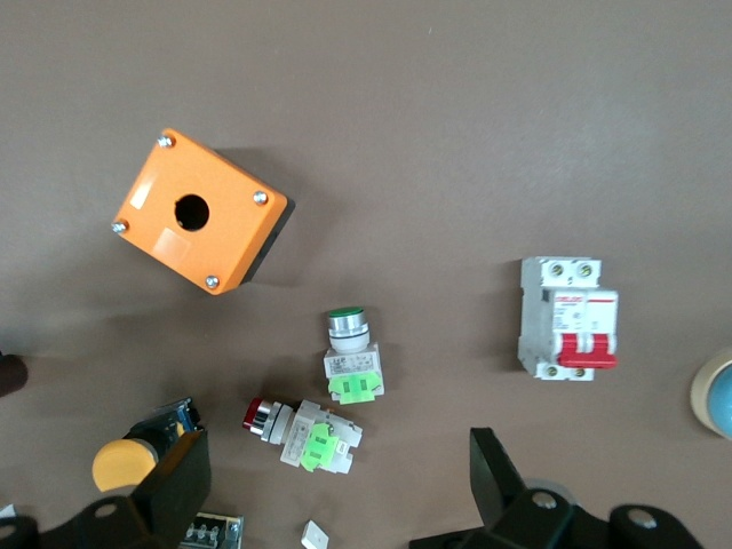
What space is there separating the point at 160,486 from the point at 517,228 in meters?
0.27

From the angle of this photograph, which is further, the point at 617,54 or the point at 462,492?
the point at 462,492

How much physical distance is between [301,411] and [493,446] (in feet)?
0.68

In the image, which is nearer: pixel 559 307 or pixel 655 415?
pixel 559 307

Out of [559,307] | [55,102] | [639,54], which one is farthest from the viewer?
[55,102]

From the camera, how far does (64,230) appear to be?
331 millimetres

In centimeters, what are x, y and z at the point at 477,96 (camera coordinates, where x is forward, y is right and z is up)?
(30.7, 7.6, 12.5)

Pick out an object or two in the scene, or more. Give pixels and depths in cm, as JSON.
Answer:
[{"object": "box", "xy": [198, 209], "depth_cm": 27.5}, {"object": "circuit breaker", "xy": [566, 319], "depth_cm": 25.5}]

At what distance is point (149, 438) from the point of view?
0.28m

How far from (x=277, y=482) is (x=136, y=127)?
0.29 m

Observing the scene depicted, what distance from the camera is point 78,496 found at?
35.2cm

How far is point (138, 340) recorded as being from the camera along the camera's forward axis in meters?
0.34

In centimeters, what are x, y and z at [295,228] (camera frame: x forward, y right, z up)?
(32.2, -5.3, 3.5)

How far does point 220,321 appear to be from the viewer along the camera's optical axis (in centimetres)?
33.2

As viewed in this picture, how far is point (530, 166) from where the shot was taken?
310mm

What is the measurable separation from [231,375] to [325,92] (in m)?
0.22

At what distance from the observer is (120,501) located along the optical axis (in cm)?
10.7

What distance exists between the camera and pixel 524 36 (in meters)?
0.30
